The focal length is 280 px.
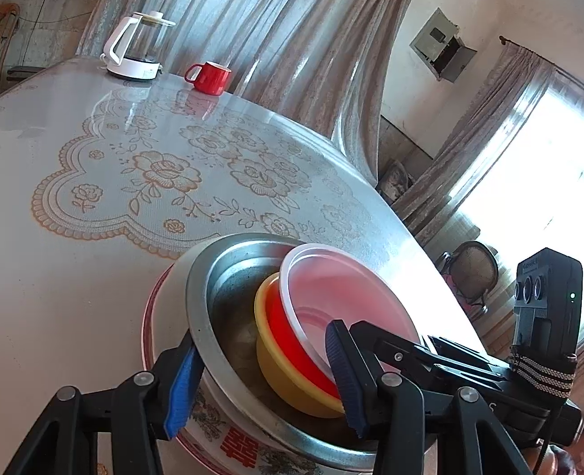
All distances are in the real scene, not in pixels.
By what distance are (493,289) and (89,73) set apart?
2.66 meters

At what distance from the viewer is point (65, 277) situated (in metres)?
0.14

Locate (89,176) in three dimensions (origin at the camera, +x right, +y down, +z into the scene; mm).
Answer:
(-207, -67, 222)

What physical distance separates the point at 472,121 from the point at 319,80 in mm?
1581

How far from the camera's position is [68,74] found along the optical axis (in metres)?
0.36

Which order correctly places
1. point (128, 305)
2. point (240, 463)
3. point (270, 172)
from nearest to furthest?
point (240, 463) → point (128, 305) → point (270, 172)

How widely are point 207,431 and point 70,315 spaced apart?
114 millimetres

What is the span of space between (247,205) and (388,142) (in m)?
2.72

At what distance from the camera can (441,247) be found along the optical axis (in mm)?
2320

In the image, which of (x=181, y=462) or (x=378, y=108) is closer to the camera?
(x=181, y=462)

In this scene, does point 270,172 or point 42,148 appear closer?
point 42,148

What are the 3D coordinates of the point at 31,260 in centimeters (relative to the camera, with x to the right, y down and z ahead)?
(-18.5, 1.3, 13.0)

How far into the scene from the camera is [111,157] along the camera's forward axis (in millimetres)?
263

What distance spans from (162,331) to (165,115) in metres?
0.44

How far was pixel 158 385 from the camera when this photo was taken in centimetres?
6.9

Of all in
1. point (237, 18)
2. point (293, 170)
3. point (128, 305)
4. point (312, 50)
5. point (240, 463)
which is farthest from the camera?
point (312, 50)

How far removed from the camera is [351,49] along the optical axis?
1593 mm

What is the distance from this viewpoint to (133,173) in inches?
10.48

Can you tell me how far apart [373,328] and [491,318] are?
92.71 inches

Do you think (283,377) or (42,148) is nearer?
(283,377)

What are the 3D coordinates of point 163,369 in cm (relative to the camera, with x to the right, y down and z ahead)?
(-4.2, 4.4, 7.7)

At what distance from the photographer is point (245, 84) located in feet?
5.50

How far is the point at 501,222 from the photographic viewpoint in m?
1.95
